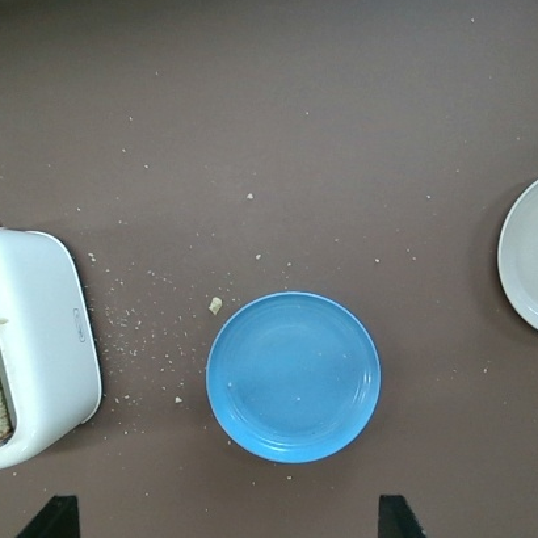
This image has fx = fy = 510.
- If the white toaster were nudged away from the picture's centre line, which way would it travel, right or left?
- Left.
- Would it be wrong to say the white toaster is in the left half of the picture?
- No.
